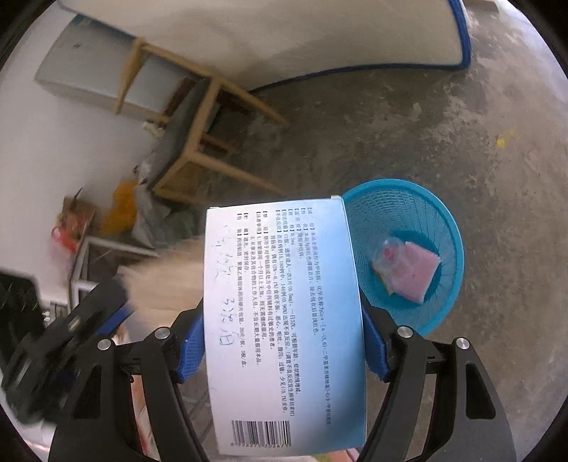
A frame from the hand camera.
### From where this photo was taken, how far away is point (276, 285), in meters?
0.087 m or so.

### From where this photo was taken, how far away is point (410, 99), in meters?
0.470 m or so.

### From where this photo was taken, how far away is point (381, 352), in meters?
0.066 m or so.

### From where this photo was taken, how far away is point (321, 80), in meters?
0.755 m or so.

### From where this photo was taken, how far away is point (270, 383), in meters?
0.072 m or so.

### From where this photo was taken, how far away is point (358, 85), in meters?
0.614 m or so.

